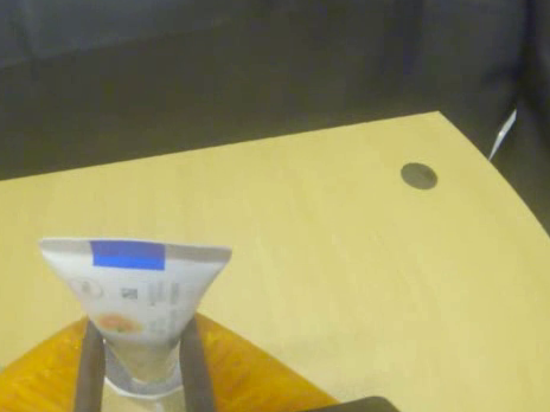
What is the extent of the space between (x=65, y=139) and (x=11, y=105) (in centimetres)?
11.6

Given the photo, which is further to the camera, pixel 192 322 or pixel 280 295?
pixel 280 295

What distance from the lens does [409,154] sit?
0.54m

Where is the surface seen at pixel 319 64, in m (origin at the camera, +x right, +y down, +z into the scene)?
(0.085, -0.250, 0.576)

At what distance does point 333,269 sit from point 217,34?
39.5 cm

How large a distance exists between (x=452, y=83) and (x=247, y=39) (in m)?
0.43

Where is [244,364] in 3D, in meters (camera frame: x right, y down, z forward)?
(-0.006, 0.058, 0.115)

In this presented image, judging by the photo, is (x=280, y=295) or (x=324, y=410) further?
(x=280, y=295)

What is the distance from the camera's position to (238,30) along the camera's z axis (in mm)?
505

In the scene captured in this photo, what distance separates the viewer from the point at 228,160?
0.54 metres

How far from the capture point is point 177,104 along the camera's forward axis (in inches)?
22.17

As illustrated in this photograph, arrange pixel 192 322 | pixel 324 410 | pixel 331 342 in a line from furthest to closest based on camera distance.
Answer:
1. pixel 331 342
2. pixel 192 322
3. pixel 324 410

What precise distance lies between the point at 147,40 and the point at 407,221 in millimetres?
449

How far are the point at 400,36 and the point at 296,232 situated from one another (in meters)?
0.43

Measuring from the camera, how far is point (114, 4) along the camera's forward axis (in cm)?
43.0

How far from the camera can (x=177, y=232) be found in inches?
17.22

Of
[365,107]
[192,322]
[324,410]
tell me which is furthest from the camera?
[365,107]

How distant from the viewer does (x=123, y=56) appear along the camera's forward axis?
1.599 feet

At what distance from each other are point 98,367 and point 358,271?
32.8 cm

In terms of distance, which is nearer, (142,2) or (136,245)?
(136,245)

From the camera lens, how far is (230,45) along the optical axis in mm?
518

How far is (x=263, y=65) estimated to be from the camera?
1.817 ft

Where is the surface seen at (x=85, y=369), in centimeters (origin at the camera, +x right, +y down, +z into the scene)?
(-5.3, 6.0, 9.8)
